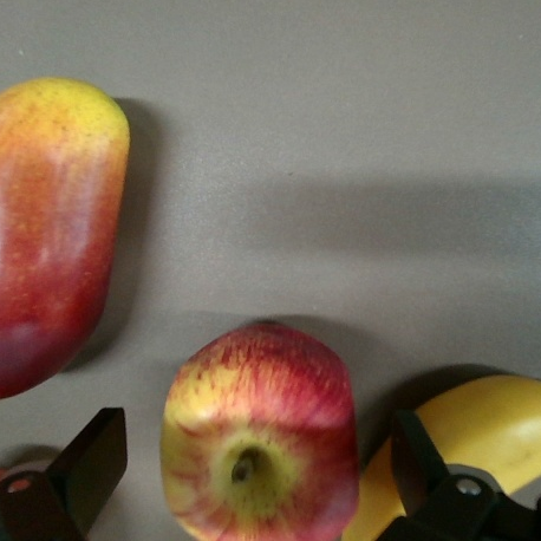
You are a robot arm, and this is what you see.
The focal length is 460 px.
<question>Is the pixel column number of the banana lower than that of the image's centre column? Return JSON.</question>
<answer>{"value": "no"}</answer>
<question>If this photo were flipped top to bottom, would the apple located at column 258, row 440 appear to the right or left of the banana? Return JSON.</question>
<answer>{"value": "left"}</answer>
